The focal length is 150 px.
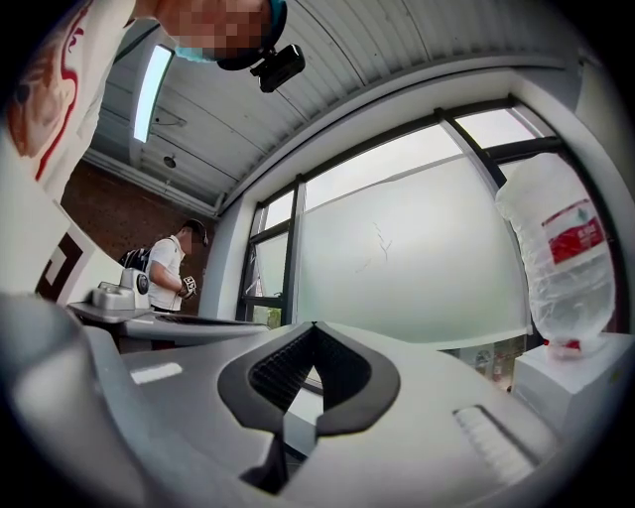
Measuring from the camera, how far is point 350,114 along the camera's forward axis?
1.084 m

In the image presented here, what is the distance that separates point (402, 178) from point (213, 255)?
263.6cm

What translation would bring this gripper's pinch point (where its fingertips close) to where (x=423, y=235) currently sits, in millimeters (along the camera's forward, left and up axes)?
(699, -649, 133)

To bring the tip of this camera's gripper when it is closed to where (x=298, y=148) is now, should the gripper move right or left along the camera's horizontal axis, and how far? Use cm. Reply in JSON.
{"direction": "left", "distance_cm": 21.1}

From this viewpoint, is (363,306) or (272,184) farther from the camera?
(272,184)

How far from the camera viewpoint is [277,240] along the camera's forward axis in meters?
1.740

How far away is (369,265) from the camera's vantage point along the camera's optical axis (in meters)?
0.971

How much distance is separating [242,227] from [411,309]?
2063 mm

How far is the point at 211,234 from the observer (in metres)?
2.441

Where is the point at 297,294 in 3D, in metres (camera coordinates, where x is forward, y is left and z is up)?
(1.259, 0.183, -0.394)

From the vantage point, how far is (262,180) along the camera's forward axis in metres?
1.791

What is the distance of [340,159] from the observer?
1.429 m

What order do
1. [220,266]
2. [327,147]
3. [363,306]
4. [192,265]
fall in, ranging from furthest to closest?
[192,265]
[220,266]
[327,147]
[363,306]

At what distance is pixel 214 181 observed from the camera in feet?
6.723

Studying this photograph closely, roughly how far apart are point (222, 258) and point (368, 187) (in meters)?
1.892

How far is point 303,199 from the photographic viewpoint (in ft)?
5.310

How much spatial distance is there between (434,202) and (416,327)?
2.535ft

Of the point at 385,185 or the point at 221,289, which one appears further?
the point at 221,289

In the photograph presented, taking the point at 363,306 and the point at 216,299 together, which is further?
the point at 216,299

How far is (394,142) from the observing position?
1.117 metres

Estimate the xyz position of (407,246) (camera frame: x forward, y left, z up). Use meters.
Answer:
(0.852, -0.554, 0.014)

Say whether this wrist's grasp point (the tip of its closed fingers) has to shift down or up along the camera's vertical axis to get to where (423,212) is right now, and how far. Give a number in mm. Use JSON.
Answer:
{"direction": "up", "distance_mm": 285}

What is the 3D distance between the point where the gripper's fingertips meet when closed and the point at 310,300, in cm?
113.8

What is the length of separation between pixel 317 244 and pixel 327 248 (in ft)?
0.422

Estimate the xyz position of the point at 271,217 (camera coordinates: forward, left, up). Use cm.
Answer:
(203.3, 66.0, 43.7)

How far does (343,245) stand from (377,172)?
695mm

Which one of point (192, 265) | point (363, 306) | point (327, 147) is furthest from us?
point (192, 265)
